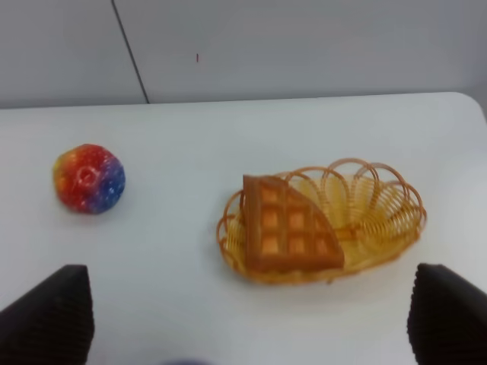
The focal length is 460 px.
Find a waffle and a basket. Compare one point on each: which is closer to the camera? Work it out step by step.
Waffle: pixel (286, 226), depth ≈ 37.8 cm
Basket: pixel (373, 206), depth ≈ 43.6 cm
Comparison: 37.8 < 43.6
Answer: waffle
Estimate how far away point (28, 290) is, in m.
0.435
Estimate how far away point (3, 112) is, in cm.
59.0
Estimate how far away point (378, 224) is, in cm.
42.8
